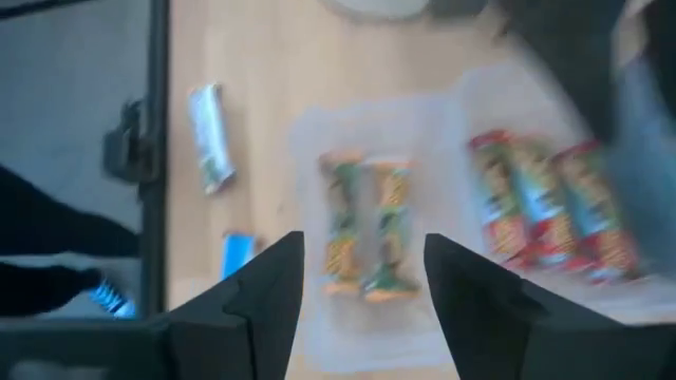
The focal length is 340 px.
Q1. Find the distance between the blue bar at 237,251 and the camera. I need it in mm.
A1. 326 mm

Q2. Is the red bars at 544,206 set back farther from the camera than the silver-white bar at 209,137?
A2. no

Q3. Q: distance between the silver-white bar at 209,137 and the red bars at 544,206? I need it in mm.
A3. 325 mm

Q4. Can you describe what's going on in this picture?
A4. A blurry view looks down past two black gripper fingers at a light tan table. Colorful wrapped bars sit in two pale, see-through bins, and a couple of other small items lie loose to the left. Part of a person in dark clothing shows at the left edge, beyond the table.

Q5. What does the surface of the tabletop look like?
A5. Plain, pale wood-like tan

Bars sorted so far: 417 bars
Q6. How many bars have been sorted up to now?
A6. 417 bars

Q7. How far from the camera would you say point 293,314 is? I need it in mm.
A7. 82 mm

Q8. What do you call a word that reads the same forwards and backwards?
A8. It's called a palindrome, like "level".

